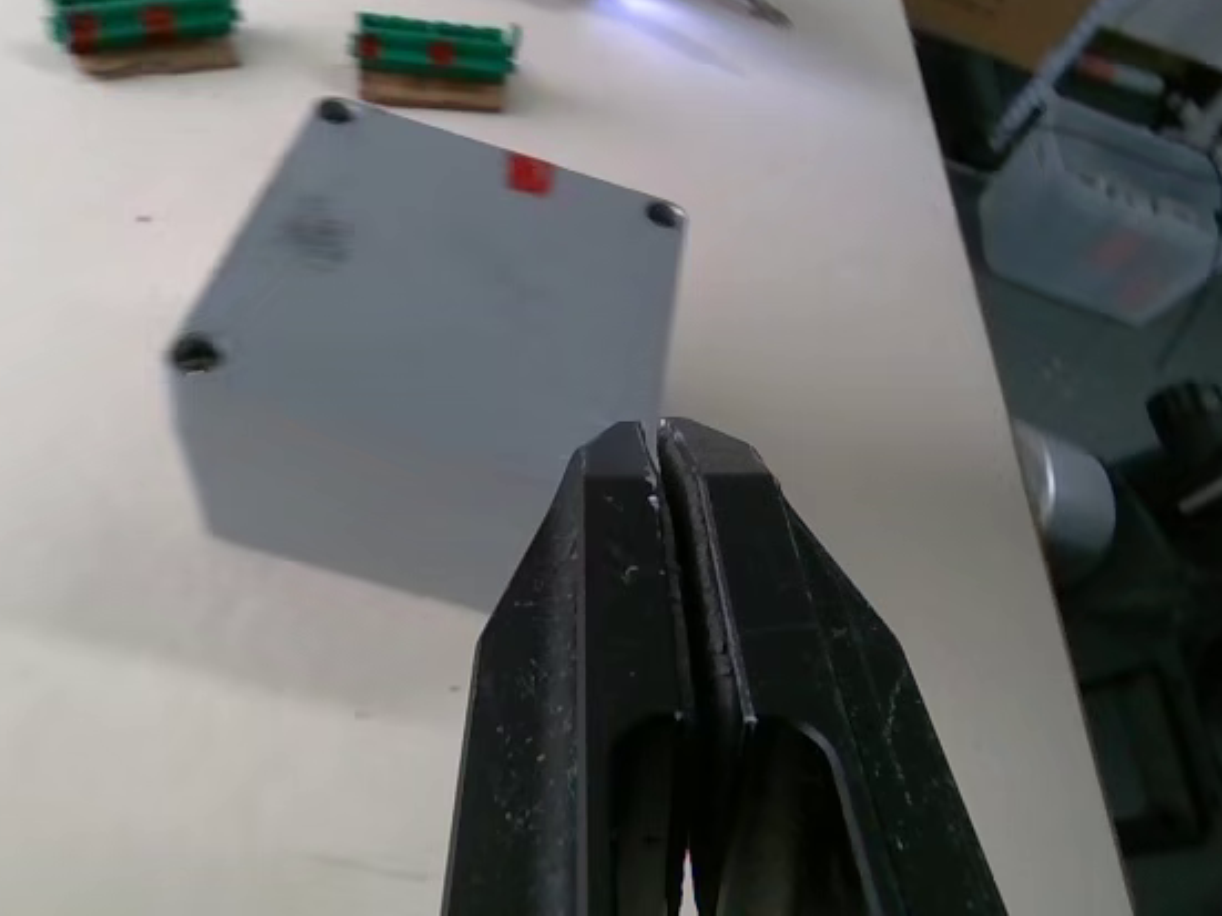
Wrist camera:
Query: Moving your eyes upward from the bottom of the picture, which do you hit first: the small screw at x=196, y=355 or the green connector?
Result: the small screw
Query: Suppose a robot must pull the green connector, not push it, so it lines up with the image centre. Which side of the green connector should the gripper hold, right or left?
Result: right
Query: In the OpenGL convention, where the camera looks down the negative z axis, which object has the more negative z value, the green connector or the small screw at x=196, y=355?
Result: the green connector
